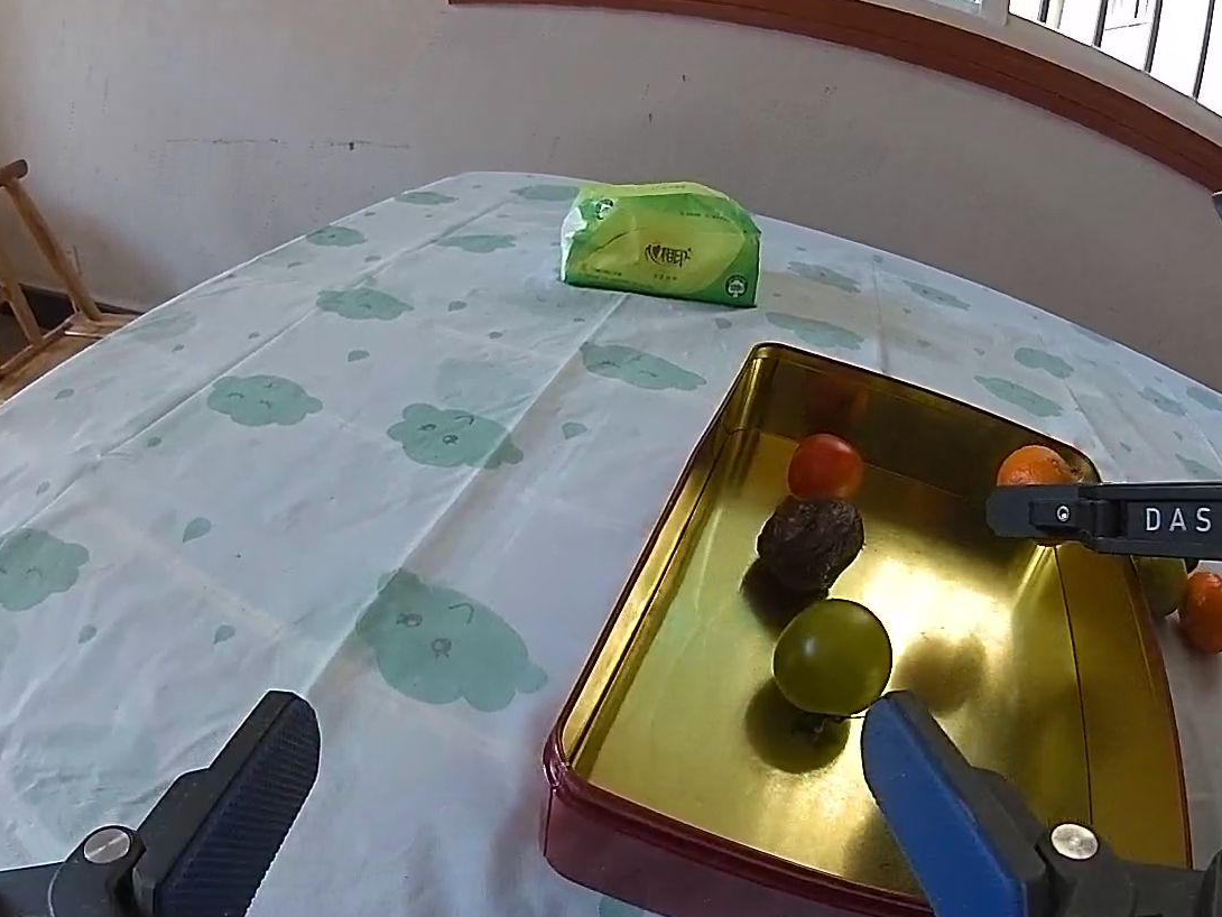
If the arm reached for the image centre instead of the red tomato at pixel 822,466, which way would it be off from the red tomato at pixel 822,466, left or right?
=> left
If a lidar swept both from the same distance, which of the dark wrinkled fruit at pixel 809,543 or the green tissue pack at pixel 673,239 would it hit with more beams?
=> the green tissue pack
Raising the minimum range of a depth filter until one of the green tissue pack at pixel 673,239 or the green tomato at pixel 834,659 is dropped, which goes first?
=> the green tomato
Which would you need a smaller bag to carry, the dark wrinkled fruit at pixel 809,543 or the green tissue pack at pixel 673,239?
=> the dark wrinkled fruit
A rope from the camera is just long enough to reach the green tomato at pixel 834,659. Would it reach the green tissue pack at pixel 673,239 too?
=> no
